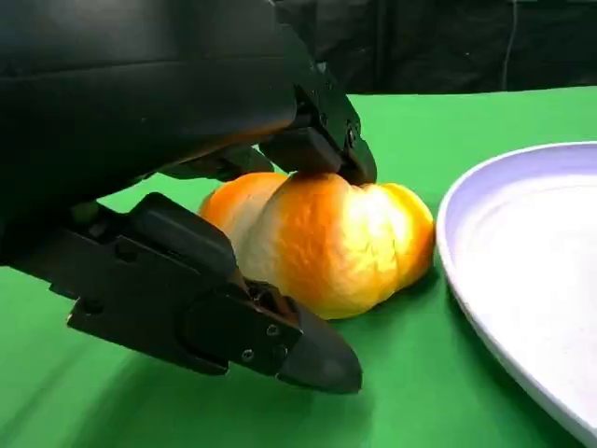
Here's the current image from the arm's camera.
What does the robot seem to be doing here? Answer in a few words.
Grasping a bread-like item
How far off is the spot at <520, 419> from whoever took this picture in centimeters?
10.5 cm
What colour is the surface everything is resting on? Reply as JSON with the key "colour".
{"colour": "green"}
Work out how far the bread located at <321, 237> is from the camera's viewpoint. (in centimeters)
12.2 cm
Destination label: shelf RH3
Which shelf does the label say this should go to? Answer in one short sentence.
It should go to shelf RH3.
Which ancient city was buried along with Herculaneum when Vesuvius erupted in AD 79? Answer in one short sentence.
Pompeii was buried by that eruption.
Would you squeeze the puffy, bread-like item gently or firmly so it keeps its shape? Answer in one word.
Gently
